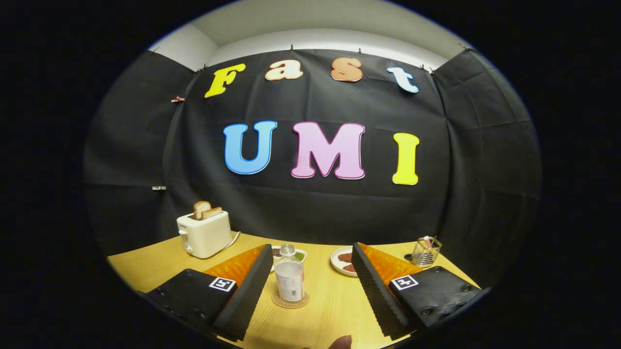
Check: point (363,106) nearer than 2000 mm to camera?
yes
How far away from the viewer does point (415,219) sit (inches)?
Looks like 27.1 in.
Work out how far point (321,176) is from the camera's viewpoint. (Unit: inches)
It's 28.4 in away.
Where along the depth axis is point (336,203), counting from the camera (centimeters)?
Approximately 71.9 cm.
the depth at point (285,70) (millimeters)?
735 mm from the camera.
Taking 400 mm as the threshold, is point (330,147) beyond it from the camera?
yes
